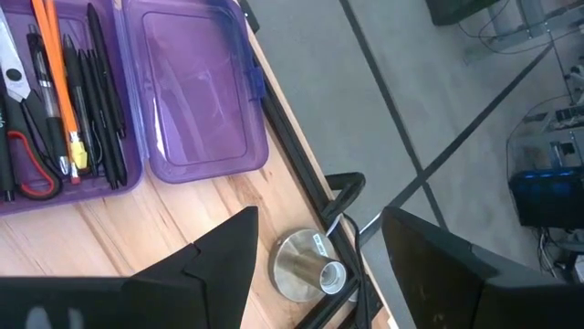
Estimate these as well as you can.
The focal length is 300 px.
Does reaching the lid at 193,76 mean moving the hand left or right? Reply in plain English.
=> With the gripper as reference, the lid at 193,76 sits to the left.
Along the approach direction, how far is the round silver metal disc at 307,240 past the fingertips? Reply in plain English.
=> The round silver metal disc at 307,240 lies ahead of the gripper tips, along the gripper axis, by 24.6 centimetres.
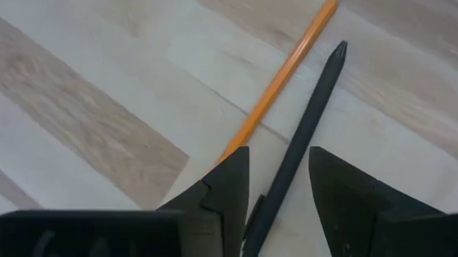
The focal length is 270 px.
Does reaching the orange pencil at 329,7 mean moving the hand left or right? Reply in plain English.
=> With the gripper as reference, the orange pencil at 329,7 sits to the right.
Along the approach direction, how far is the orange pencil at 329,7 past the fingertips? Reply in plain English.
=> The orange pencil at 329,7 lies ahead of the gripper tips, along the gripper axis, by 8.0 centimetres.
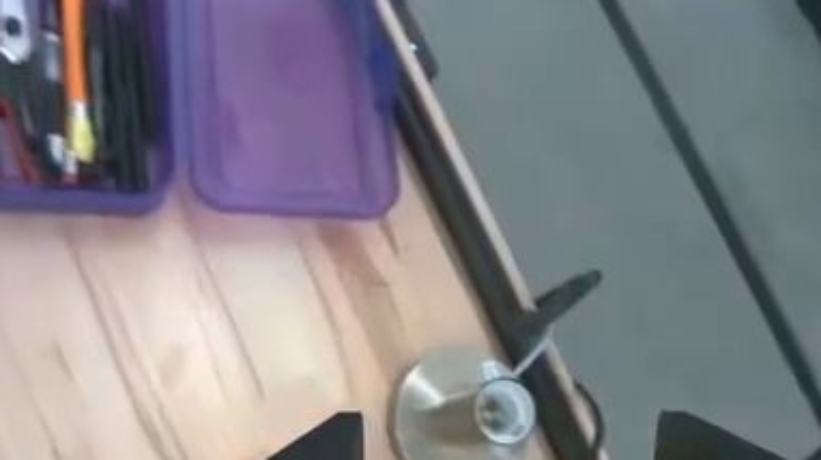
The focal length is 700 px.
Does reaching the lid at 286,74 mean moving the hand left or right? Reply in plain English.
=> With the gripper as reference, the lid at 286,74 sits to the left.
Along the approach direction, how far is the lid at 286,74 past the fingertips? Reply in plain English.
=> The lid at 286,74 lies ahead of the gripper tips, along the gripper axis, by 42.7 centimetres.
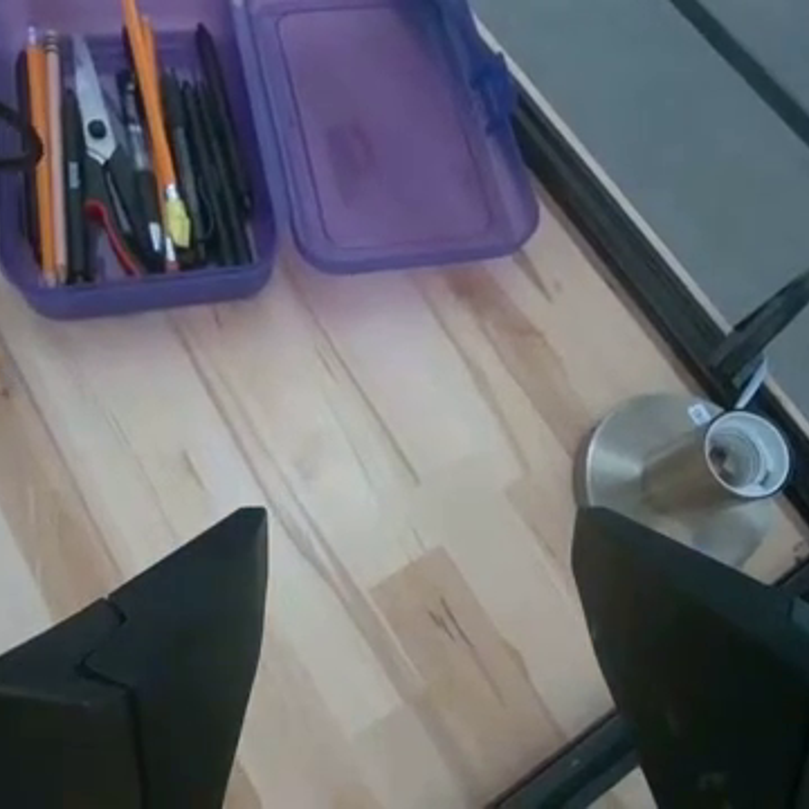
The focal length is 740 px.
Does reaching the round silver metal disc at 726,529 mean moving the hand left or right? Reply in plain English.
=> With the gripper as reference, the round silver metal disc at 726,529 sits to the right.
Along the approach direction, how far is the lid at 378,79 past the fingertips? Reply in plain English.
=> The lid at 378,79 lies ahead of the gripper tips, along the gripper axis, by 40.8 centimetres.
